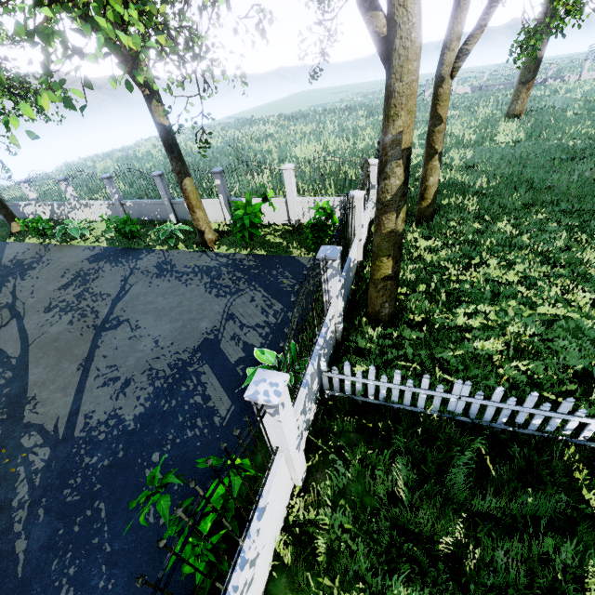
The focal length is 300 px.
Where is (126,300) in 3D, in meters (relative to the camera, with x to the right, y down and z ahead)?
(-5.89, 0.11, 10.27)

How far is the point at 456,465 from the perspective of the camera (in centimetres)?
489

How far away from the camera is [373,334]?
6973 mm

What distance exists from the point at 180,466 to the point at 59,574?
2034mm

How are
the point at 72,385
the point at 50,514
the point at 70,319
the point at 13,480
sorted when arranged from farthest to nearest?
the point at 70,319
the point at 72,385
the point at 13,480
the point at 50,514

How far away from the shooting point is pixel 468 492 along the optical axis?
4383 millimetres

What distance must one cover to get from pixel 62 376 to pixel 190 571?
21.1 ft

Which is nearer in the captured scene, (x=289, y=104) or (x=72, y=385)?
(x=72, y=385)

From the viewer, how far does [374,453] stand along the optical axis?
5082mm

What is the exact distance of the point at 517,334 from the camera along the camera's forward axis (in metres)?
6.51

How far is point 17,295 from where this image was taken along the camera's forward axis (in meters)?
11.6

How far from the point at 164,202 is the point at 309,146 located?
45.2ft

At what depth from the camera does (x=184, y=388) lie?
6.95 m

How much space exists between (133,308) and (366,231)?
8.62 m

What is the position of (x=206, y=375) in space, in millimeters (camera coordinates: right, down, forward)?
(-2186, 1872, 7176)

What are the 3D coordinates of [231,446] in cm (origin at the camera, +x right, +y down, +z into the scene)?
(-127, 286, 570)

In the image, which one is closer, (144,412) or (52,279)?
(144,412)

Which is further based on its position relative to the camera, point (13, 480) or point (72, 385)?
point (72, 385)

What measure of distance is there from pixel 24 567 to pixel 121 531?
144 centimetres

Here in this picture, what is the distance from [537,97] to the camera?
94.0ft

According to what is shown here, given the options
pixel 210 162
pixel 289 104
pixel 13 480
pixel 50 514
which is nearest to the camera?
pixel 50 514

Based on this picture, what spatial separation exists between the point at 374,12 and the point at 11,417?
10.9 metres

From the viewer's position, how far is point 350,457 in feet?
16.7
